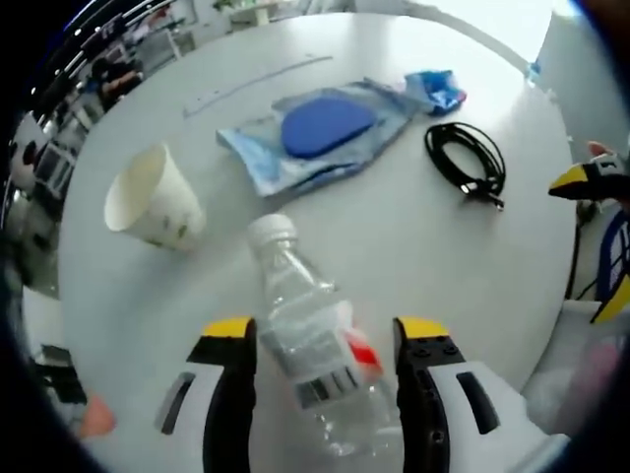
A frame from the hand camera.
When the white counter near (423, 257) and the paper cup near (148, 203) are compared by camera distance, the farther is the white counter.
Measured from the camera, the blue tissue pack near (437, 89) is 23.2 cm away.
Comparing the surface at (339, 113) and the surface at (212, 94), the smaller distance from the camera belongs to the surface at (339, 113).
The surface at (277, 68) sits 28.2 cm from the camera.
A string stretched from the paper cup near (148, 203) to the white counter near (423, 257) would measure 20.2 cm.
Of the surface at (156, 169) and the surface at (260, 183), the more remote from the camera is the surface at (260, 183).
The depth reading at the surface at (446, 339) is 7.2 cm.
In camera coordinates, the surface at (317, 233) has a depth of 16.5 cm.
